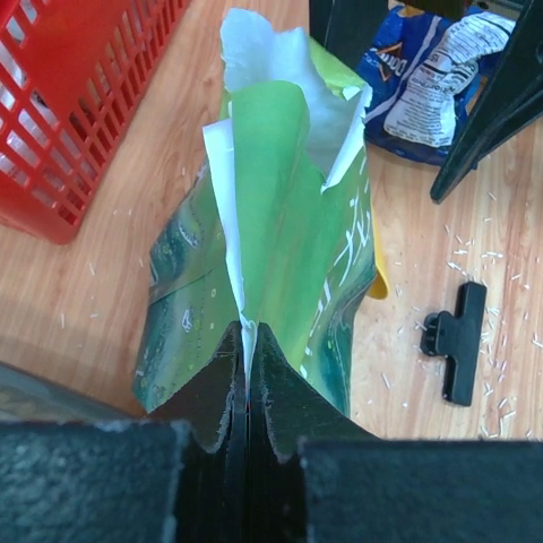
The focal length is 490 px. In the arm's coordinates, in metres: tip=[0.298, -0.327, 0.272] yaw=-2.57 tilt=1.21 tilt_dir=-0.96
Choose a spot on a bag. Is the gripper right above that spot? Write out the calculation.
Bag: at (296, 226)
Spot straight below the gripper: (248, 333)
Offset right in the picture ≈ 0.016 m
Offset up in the picture ≈ 0.035 m
Picture right, in the arm's axes = (cos(yaw), sin(yaw)) = (cos(-2.57), sin(-2.57)) = (-0.841, -0.541)
Picture up, in the arm's axes = (-sin(yaw), cos(yaw)) = (0.541, -0.841)
Move = offset right · picture right + offset up · picture up = 0.016 · (-0.841, -0.541) + 0.035 · (0.541, -0.841) = (0.005, -0.038) m
Goal = tip + move = (0.298, -0.327) + (0.005, -0.038) = (0.303, -0.365) m
Distance to move = √(0.005² + (-0.038)²) = 0.038 m
Lined up (within 0.02 m)? 0.038 ≥ 0.02, so no
